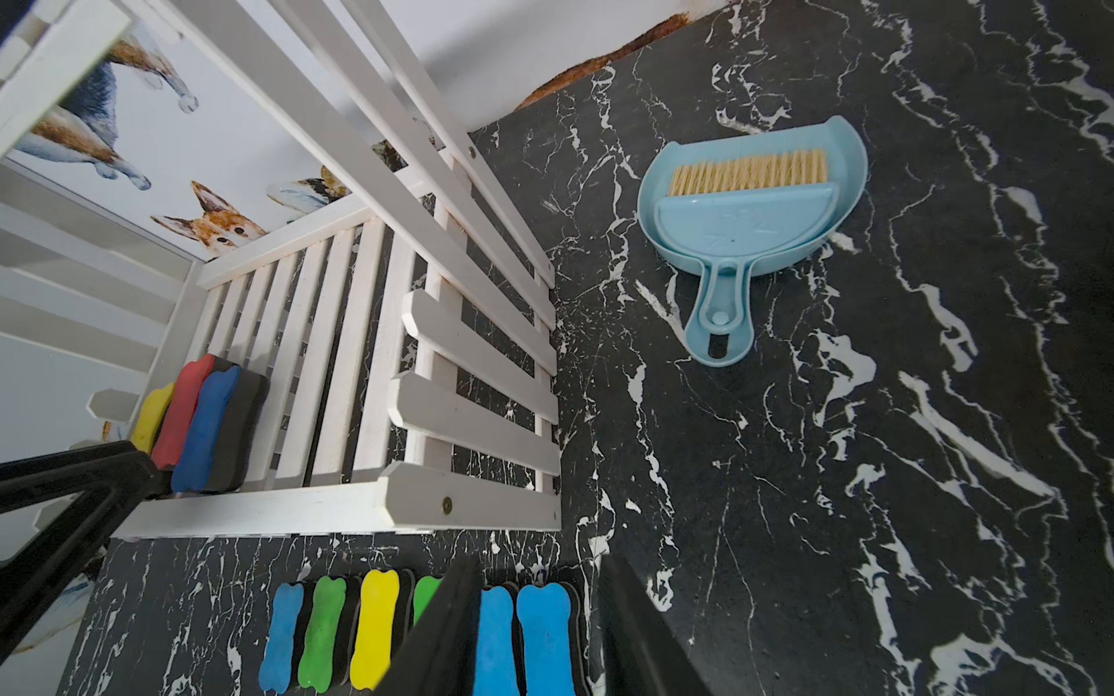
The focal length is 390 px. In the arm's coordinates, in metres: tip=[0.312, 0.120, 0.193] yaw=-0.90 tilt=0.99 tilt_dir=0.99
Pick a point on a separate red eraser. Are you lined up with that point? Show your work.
Separate red eraser: pixel (187, 387)
Going straight down, the gripper lands at: (666, 564)
Offset right in the picture ≈ -0.266 m
Offset up in the picture ≈ 0.092 m
Picture right, in the arm's axes = (cos(yaw), sin(yaw)) = (cos(-0.90), sin(-0.90)) = (0.622, -0.783)
Picture up, in the arm's axes = (-sin(yaw), cos(yaw)) = (0.783, 0.622)
Move = offset right × picture right + offset up × picture up = -0.266 × (0.622, -0.783) + 0.092 × (0.783, 0.622) = (-0.093, 0.266) m
New position = tip + move = (0.312, 0.120) + (-0.093, 0.266) = (0.219, 0.386) m
Distance to move = √((-0.093)² + 0.266²) = 0.282 m
Lined up (within 0.02 m)? 0.282 ≥ 0.02, so no
